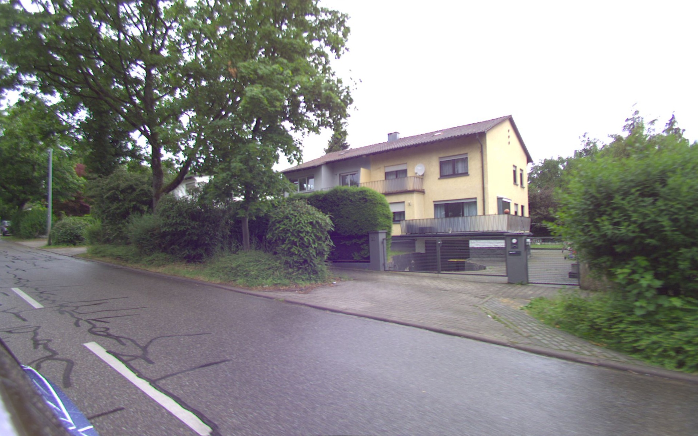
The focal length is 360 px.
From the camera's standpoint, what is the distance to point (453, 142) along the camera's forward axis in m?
23.7

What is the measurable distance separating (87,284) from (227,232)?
17.2 feet

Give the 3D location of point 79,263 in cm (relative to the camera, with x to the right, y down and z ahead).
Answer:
(-1133, 195, 1556)

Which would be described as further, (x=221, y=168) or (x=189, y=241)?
(x=189, y=241)

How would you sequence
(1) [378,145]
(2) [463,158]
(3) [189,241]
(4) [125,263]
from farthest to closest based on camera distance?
(1) [378,145] > (2) [463,158] > (4) [125,263] > (3) [189,241]

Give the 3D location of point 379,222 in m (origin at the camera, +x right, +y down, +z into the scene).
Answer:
(1.19, 0.19, 11.99)

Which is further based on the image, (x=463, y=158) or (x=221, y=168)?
(x=463, y=158)

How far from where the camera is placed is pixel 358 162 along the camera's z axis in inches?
1124

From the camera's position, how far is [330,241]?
10.2 meters

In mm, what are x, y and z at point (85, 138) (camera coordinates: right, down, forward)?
(-13943, -4136, 19603)

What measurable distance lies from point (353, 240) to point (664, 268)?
888 centimetres

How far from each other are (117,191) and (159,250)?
17.5ft

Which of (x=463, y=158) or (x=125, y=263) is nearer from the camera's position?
(x=125, y=263)

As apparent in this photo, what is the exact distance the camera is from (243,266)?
1026cm

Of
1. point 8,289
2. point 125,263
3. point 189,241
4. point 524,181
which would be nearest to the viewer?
point 8,289

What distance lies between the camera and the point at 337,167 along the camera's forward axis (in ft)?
98.3

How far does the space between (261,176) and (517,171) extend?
23929 mm

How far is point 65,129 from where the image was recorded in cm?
1824

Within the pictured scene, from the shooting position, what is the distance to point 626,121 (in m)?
28.4

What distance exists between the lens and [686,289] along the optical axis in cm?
480

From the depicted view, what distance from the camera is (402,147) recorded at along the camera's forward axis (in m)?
25.0

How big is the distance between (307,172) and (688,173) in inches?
1058

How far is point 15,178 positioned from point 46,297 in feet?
99.1
